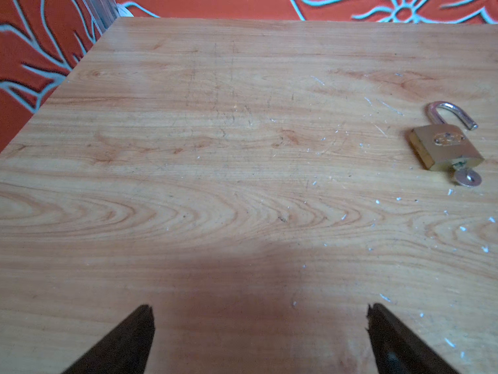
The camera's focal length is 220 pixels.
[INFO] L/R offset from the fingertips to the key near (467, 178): right 0.183 metres
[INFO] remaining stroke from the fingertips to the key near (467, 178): 0.111 metres
